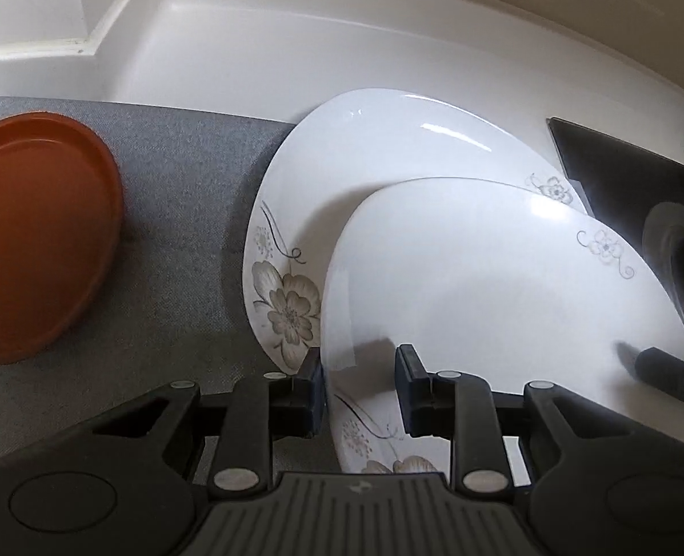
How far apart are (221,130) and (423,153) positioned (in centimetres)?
12.6

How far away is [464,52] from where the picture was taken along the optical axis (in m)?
0.35

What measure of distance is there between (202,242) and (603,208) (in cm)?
30.5

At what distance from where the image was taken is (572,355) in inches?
7.71

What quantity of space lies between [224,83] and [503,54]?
0.27 m

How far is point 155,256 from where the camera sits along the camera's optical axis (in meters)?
0.21

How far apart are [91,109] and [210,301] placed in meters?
0.15

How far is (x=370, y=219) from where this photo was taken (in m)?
0.19

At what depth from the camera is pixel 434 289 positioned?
0.634 ft

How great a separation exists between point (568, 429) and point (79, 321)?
21.1 cm

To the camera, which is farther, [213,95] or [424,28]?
[424,28]

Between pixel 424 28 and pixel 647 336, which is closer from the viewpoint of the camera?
pixel 647 336

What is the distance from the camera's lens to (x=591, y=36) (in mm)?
333

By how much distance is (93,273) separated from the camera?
192mm

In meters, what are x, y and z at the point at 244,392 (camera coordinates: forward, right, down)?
(0.093, -0.022, 0.026)

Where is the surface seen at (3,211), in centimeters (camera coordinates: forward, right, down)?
(18.8, -19.9, -3.4)

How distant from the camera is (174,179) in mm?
224

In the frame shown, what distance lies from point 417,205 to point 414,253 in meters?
0.02

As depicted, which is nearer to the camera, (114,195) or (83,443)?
(83,443)

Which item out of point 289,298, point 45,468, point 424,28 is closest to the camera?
point 45,468

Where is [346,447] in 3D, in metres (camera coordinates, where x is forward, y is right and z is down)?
(0.136, 0.001, 0.057)

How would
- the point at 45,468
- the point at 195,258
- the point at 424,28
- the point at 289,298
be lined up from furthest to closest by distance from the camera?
the point at 424,28 → the point at 195,258 → the point at 289,298 → the point at 45,468

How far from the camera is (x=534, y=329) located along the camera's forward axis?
0.652 feet
